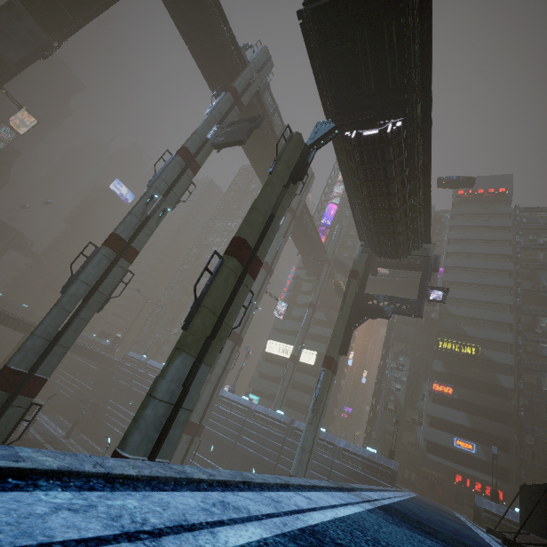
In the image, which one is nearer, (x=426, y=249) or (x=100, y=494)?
(x=100, y=494)

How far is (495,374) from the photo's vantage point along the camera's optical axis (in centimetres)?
3718

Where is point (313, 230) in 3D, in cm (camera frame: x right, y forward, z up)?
(676, 4767, 731)

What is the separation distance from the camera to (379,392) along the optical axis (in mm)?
44032

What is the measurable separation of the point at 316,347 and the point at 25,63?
5872 cm

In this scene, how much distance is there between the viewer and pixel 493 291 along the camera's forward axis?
43115mm

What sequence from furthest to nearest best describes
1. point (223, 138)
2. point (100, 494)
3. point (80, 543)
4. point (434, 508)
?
point (223, 138)
point (434, 508)
point (100, 494)
point (80, 543)

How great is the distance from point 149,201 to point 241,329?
1633cm

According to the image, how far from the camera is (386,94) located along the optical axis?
48.8ft

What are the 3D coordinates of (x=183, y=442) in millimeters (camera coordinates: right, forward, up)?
(-7965, 25292, -14883)

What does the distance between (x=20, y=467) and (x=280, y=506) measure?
7.99 ft

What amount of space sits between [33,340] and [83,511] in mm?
18611

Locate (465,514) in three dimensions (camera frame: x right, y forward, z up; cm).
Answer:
(2237, 3343, -2803)

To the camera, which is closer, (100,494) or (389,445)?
(100,494)

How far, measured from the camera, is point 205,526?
1.78 metres

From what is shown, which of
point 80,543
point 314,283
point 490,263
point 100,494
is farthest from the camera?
point 314,283

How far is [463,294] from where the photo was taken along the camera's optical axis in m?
44.3

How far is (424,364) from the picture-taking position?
43734 mm

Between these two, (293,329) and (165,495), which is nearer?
(165,495)

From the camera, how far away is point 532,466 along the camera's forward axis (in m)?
33.4

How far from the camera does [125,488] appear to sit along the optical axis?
6.17ft

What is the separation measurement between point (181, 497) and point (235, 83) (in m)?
31.3

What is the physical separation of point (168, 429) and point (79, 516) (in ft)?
33.7
